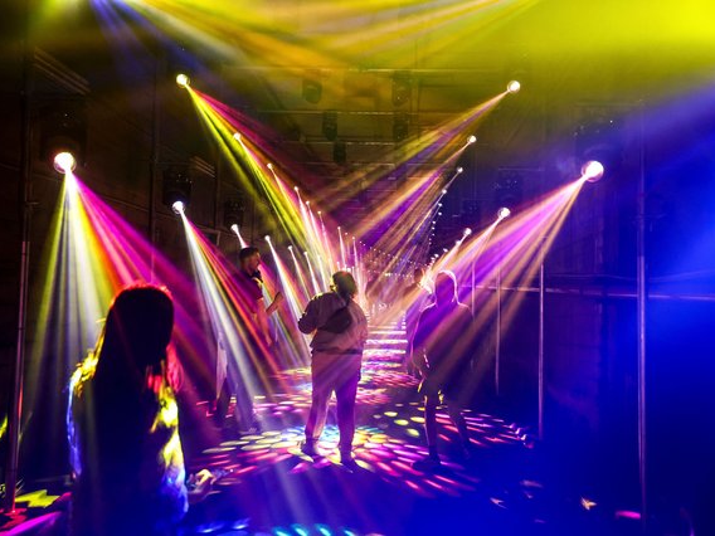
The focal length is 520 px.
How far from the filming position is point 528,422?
6.06 meters

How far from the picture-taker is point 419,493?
3.86m

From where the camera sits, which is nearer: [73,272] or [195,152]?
[73,272]

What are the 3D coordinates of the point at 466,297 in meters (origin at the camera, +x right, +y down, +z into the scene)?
(2.55, 0.69, 12.08)

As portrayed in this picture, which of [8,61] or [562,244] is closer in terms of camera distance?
[8,61]

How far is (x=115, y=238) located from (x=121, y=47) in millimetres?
1991

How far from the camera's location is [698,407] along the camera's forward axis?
3.30 m

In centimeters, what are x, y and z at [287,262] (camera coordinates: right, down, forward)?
(-176, -14, 1301)

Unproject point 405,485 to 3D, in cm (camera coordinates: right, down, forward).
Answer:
(38, 170, 403)

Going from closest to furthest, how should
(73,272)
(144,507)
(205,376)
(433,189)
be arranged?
1. (144,507)
2. (73,272)
3. (205,376)
4. (433,189)

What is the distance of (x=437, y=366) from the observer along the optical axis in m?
4.49

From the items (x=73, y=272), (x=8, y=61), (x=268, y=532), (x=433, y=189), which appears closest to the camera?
(x=268, y=532)

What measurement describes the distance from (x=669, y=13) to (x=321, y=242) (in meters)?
14.9

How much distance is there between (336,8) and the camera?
19.4 feet

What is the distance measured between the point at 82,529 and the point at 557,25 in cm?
665

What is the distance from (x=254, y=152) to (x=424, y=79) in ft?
12.2

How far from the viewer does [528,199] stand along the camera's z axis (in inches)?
349

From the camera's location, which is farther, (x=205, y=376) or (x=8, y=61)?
(x=205, y=376)

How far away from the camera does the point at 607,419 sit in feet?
15.4

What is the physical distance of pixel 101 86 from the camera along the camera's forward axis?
195 inches

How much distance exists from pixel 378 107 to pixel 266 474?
7.15 m

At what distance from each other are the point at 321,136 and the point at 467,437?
855 centimetres

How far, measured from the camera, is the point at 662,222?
15.2ft
